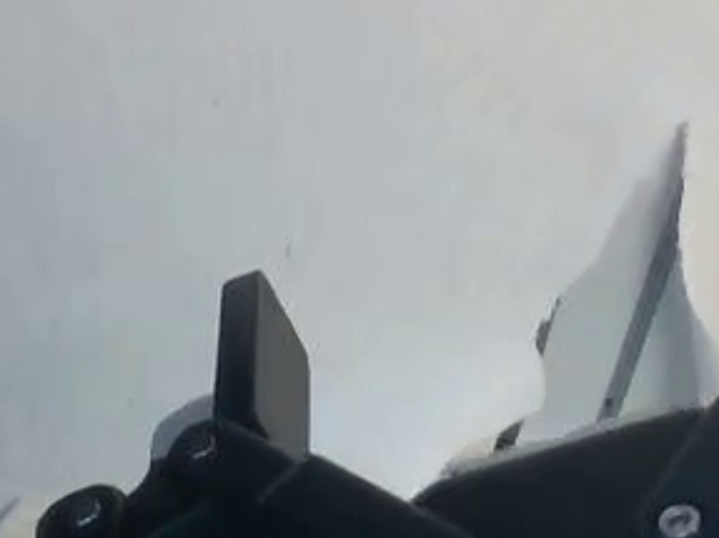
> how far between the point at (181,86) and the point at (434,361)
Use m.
Roughly 0.154 m.
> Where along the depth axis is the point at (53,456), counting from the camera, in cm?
65.6 cm from the camera.
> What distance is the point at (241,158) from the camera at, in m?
Maybe 0.577 m.
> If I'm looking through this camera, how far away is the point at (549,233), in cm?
It's about 59.6 cm away.
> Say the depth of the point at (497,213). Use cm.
It's 59.1 cm away.
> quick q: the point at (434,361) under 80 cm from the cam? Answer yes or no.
yes
